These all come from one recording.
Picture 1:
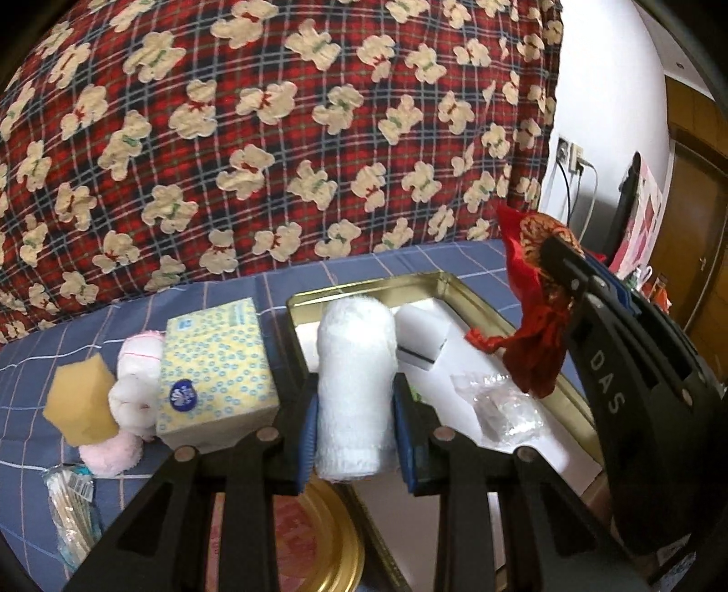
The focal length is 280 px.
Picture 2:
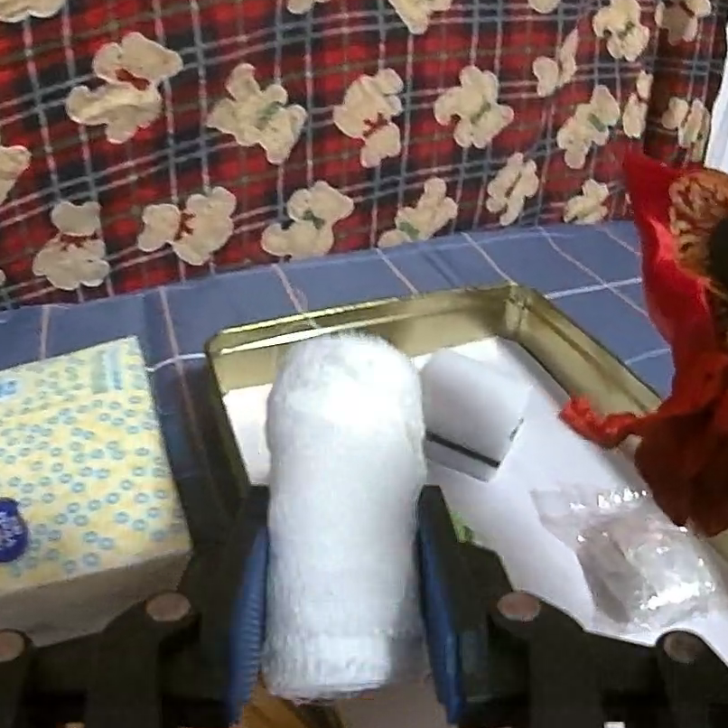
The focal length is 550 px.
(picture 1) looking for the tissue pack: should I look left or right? left
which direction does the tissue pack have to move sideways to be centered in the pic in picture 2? right
